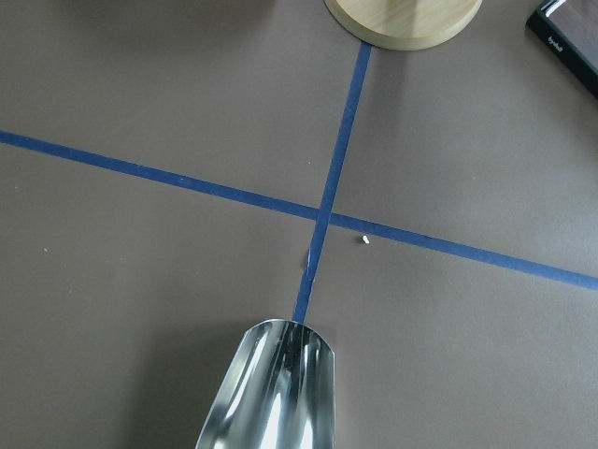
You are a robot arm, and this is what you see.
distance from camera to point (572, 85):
37.5 cm
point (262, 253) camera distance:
35.5 cm
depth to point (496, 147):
36.8 cm
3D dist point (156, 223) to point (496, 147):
29.3 cm
